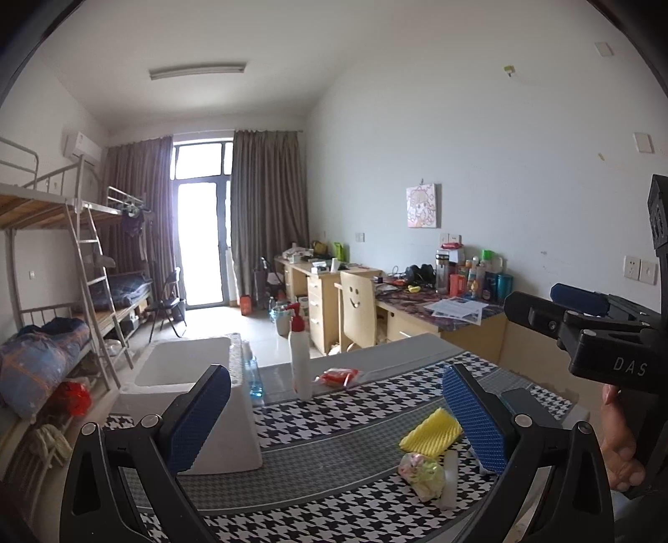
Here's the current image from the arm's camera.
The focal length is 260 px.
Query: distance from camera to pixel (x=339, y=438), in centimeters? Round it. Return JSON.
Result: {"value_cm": 37}
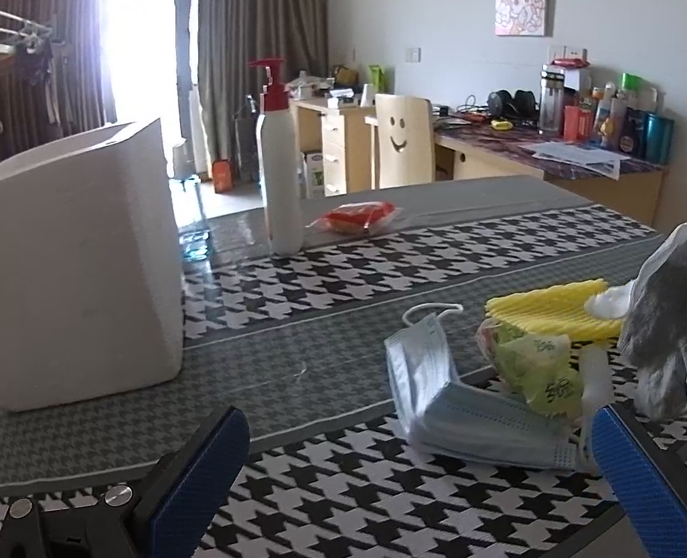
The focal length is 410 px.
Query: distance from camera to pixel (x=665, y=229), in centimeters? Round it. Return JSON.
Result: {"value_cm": 92}
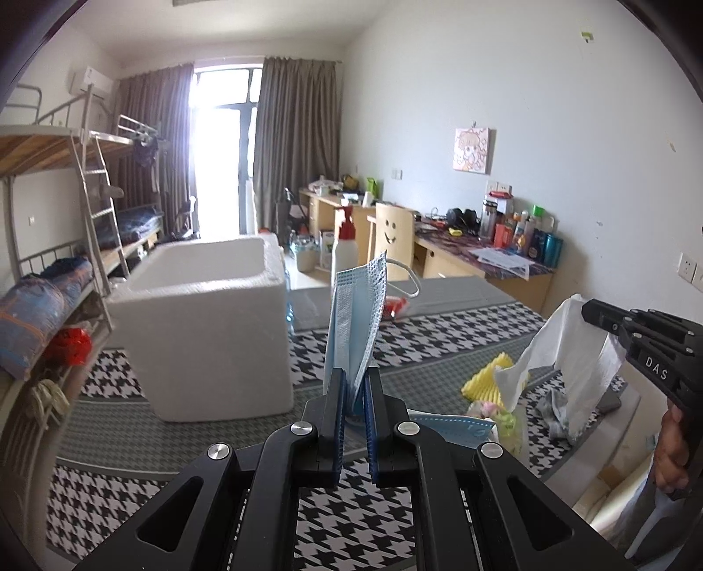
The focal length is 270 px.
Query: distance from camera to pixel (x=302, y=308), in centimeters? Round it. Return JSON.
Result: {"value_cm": 48}
